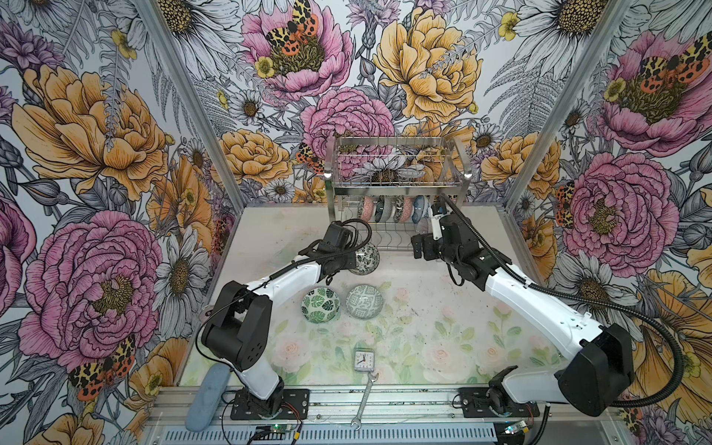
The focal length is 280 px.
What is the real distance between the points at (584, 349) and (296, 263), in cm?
51.3
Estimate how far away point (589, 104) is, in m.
0.846
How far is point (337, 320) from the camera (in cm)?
90.2
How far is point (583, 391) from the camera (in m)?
0.432
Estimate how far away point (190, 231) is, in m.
0.912
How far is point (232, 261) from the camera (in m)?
1.039
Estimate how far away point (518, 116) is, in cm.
97.8
